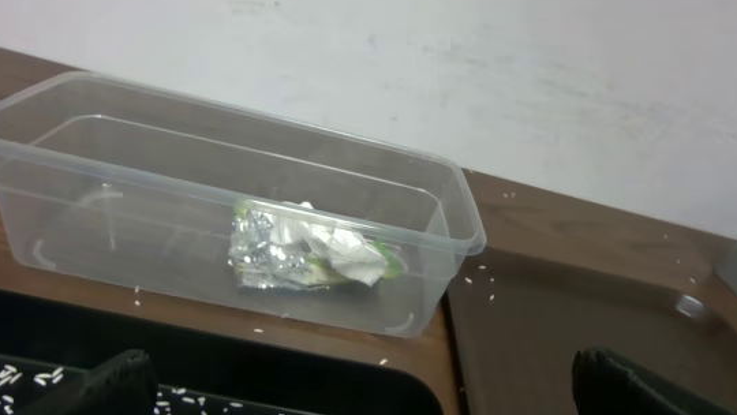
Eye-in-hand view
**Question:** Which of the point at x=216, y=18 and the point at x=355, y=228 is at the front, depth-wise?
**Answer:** The point at x=355, y=228

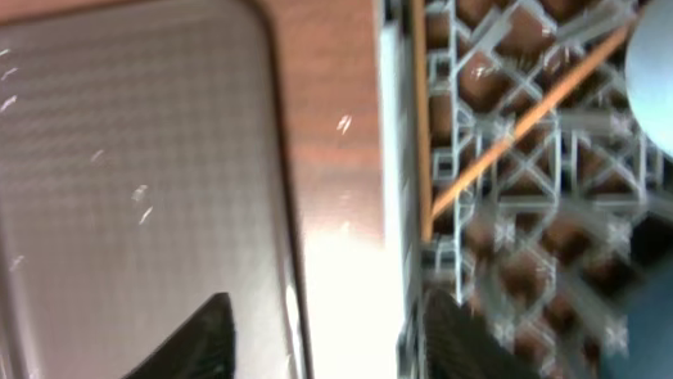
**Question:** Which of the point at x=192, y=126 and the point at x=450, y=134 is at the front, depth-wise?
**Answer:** The point at x=450, y=134

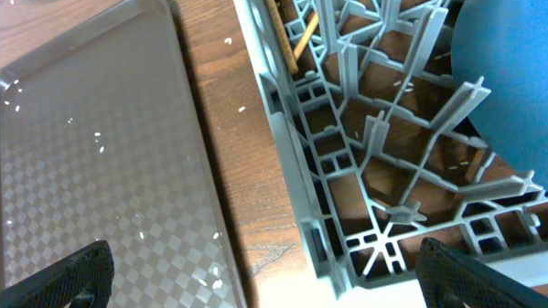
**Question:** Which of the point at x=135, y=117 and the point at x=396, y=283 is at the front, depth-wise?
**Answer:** The point at x=396, y=283

